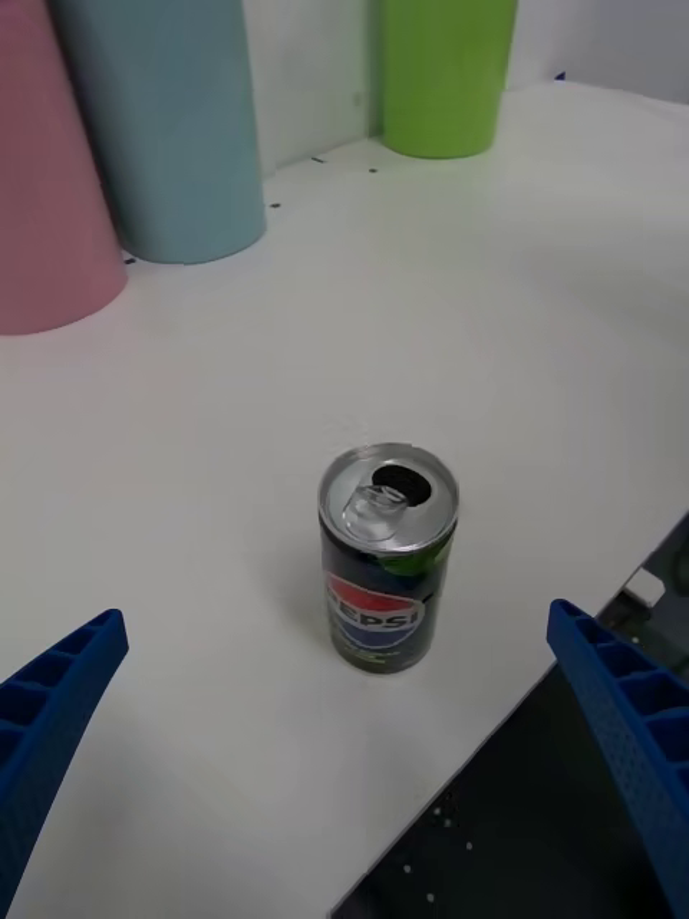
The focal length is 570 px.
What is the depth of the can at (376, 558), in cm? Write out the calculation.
True size ≈ 4.7 cm
Endpoints: (323, 558), (447, 558)
Size in the image = 447 − 323 = 124 px
Distance from the camera = focal length × true size / size in the image = 570 × 4.7 / 124 = 21.6 cm
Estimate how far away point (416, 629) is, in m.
0.24
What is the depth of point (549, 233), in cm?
56.9
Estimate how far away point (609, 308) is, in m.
0.47
